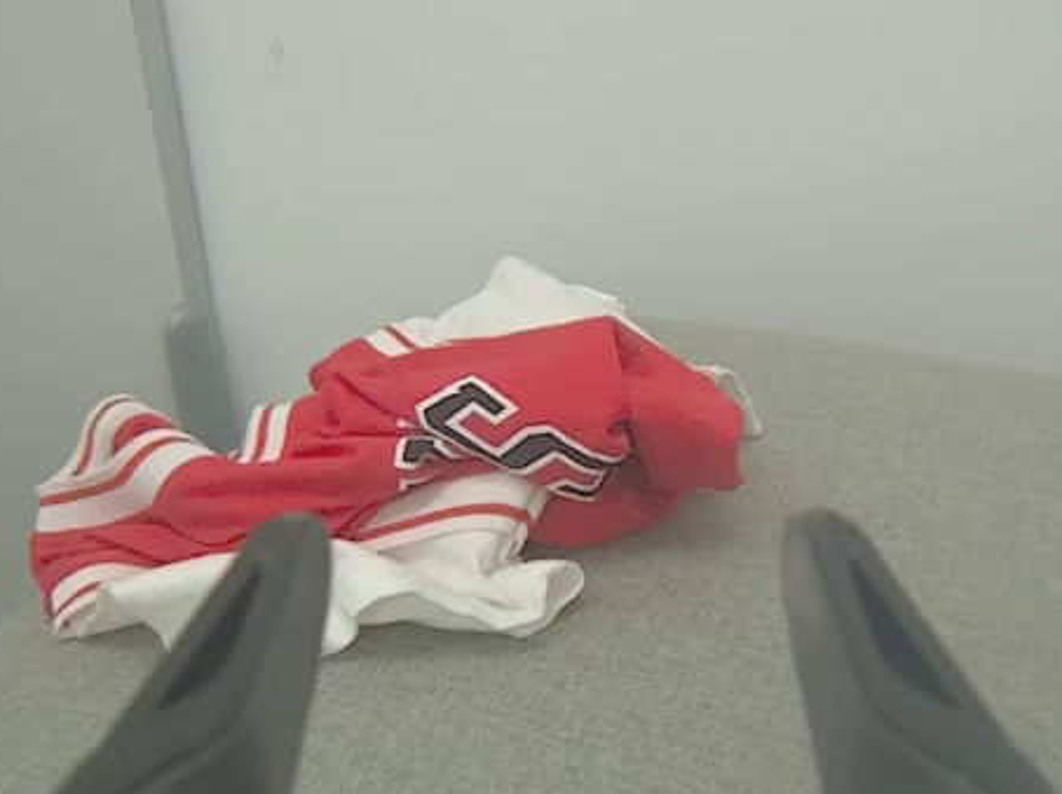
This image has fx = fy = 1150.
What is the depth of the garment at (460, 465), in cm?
35.6
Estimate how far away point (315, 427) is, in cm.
36.0
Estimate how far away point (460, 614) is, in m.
0.316
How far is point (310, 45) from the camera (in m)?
0.773
